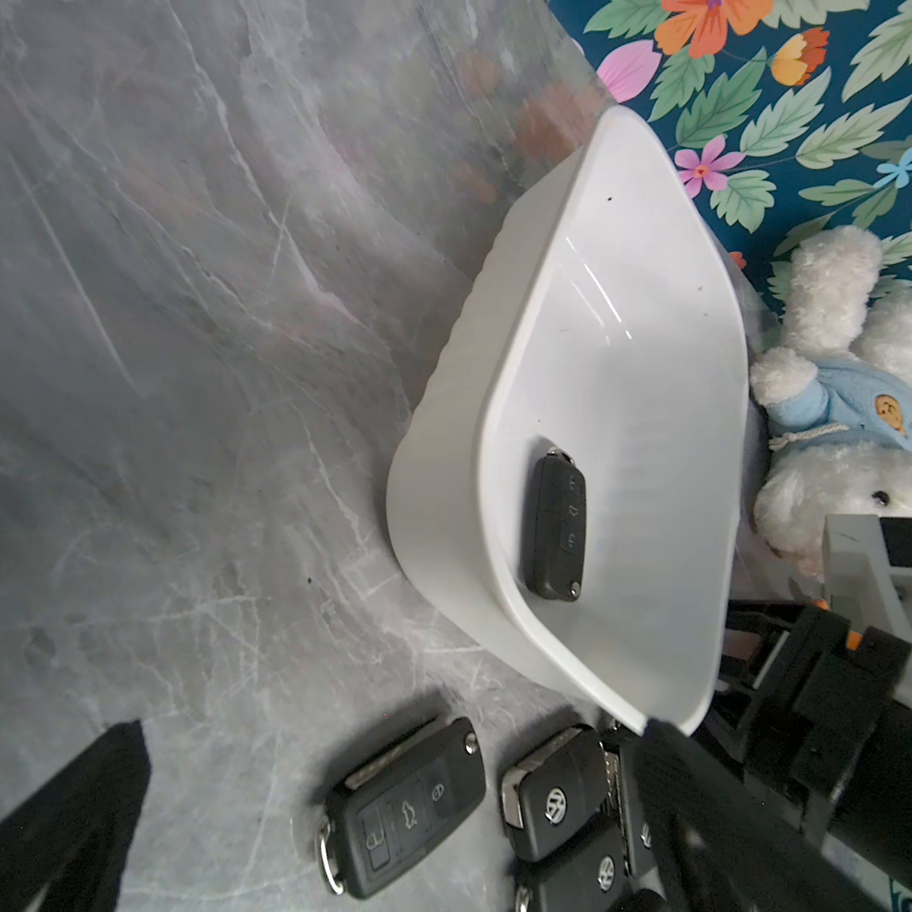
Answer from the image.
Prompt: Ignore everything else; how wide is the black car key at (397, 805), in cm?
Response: Looks like 3.6 cm.

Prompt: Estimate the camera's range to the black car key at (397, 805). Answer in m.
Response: 0.170 m from the camera.

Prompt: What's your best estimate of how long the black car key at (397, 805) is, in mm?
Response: 65 mm or so.

